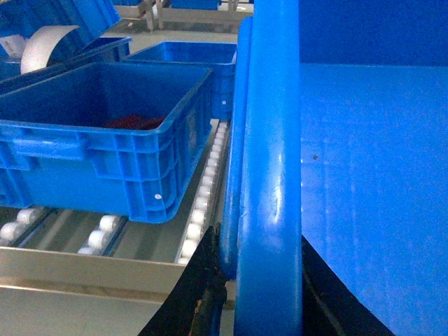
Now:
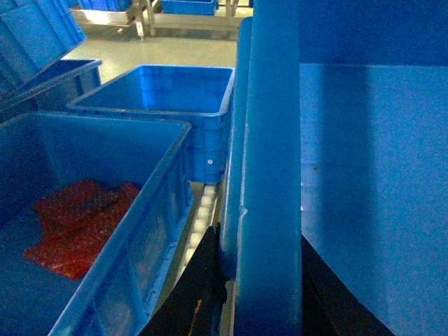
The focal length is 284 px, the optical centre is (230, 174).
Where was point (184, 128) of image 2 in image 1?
[207, 71]
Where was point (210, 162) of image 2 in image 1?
[224, 102]
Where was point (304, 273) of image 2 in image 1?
on the gripper
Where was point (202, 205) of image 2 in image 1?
[218, 132]
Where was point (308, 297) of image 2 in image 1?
on the gripper
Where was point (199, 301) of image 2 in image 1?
on the gripper
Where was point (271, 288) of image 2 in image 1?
on the gripper
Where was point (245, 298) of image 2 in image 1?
on the gripper
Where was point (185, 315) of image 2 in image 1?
on the gripper
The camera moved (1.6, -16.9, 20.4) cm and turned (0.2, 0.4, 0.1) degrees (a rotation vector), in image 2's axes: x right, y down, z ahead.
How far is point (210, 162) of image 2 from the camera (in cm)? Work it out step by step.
In image 1: (224, 102)
Lens distortion: small
With the camera's turn undone = (224, 102) rotated by (-0.2, -0.4, -0.1) degrees = (222, 103)
Parallax in y = 103 - 162 = -59 px
Pixels from centre = 103 - 174 = -71 px
Depth = (focal length * move down - pixels from centre * move ahead) / parallax = (284 * (-16.9) - (-71) * 20.4) / (-59) = (-4799.6 - (-1448.4)) / (-59) = -3351.2 / (-59) = 56.8 cm
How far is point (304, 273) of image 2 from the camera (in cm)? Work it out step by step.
In image 1: it moves with the camera, so can't triangulate
Depth: about 7.8 cm
